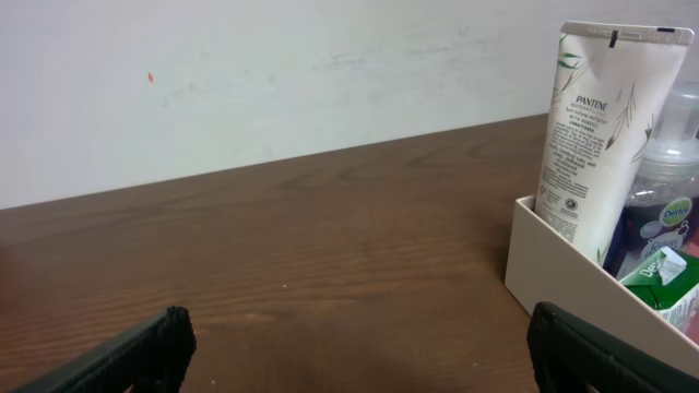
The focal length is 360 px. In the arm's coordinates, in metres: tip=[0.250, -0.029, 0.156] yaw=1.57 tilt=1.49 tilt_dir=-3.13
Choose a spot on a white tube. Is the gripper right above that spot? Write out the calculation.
White tube: at (595, 142)
Spot straight below the gripper: below the picture
Offset right in the picture ≈ 0.141 m
Offset up in the picture ≈ 0.129 m
Picture right, in the arm's axes = (cos(yaw), sin(yaw)) = (cos(1.57), sin(1.57)) = (0.001, 1.000)
Picture up, in the arm's axes = (-sin(yaw), cos(yaw)) = (-1.000, 0.001)
Move = offset right × picture right + offset up × picture up = 0.141 × (0.001, 1.000) + 0.129 × (-1.000, 0.001) = (-0.129, 0.141) m
New position = tip + move = (0.250, -0.029) + (-0.129, 0.141) = (0.121, 0.112) m
Length of the move = √((-0.129)² + 0.141²) = 0.191 m
Lined up (within 0.02 m)? 0.191 ≥ 0.02, so no
